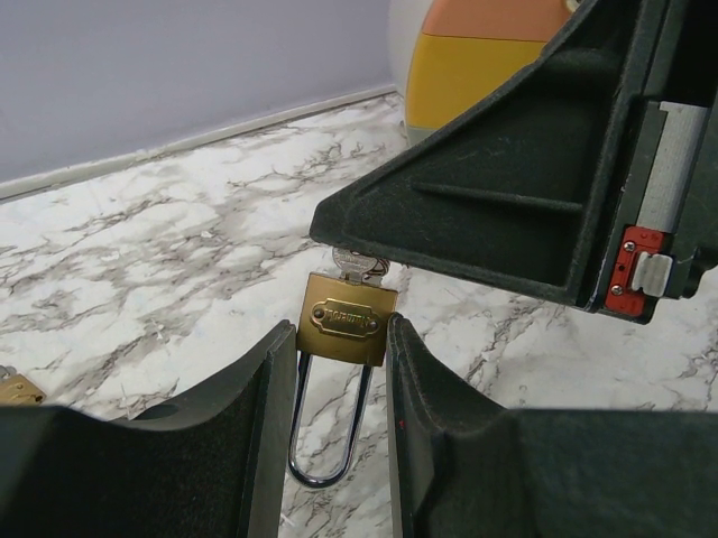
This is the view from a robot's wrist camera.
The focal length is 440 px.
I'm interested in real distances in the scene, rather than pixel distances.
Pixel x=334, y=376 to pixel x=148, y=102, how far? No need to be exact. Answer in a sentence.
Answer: The distance is about 392 millimeters.
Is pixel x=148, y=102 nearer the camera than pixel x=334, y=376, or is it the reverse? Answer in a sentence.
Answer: Pixel x=334, y=376 is the nearer one.
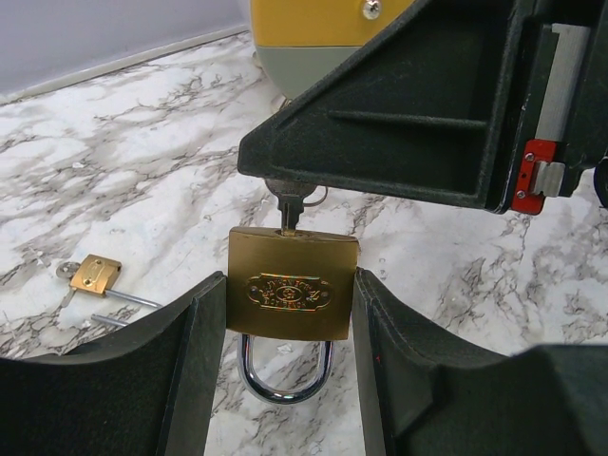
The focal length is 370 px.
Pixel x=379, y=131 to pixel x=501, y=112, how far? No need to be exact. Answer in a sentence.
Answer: The distance is about 36 millimeters.
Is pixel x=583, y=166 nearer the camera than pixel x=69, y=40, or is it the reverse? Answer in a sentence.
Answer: Pixel x=583, y=166 is the nearer one.
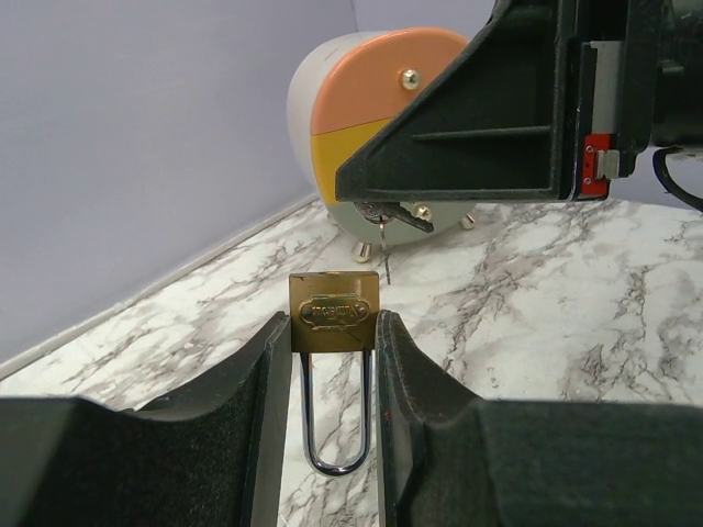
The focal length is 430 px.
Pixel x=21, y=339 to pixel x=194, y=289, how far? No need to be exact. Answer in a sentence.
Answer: The distance is about 208 millimeters.
